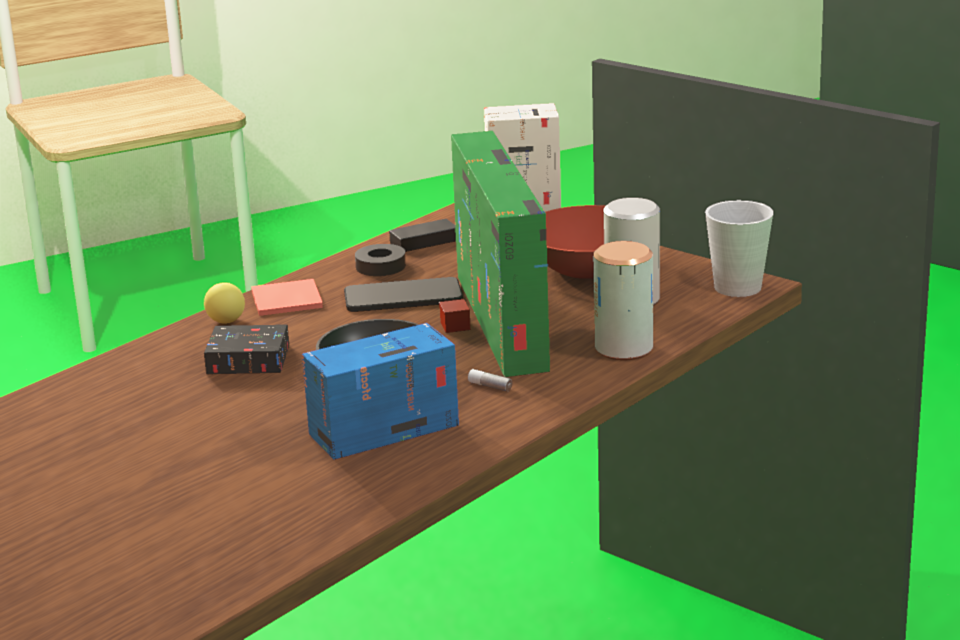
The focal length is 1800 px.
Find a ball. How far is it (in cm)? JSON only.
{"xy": [224, 303], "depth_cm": 214.3}
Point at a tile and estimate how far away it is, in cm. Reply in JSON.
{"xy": [286, 297], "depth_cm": 222.0}
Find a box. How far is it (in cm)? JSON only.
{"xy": [247, 349], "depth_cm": 203.4}
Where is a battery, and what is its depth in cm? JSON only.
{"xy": [490, 380], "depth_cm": 197.3}
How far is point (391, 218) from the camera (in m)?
4.561
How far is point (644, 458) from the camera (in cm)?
291.3
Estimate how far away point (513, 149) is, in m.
2.338
